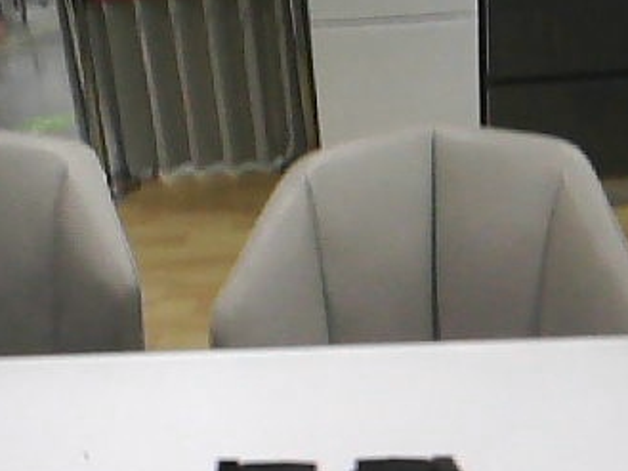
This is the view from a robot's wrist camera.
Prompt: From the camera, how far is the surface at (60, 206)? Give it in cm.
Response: 121.4

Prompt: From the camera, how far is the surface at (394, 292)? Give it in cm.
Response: 109.0

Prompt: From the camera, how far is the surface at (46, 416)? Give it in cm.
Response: 86.7

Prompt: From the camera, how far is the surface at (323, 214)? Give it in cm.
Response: 108.4

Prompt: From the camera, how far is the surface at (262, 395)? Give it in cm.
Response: 86.7

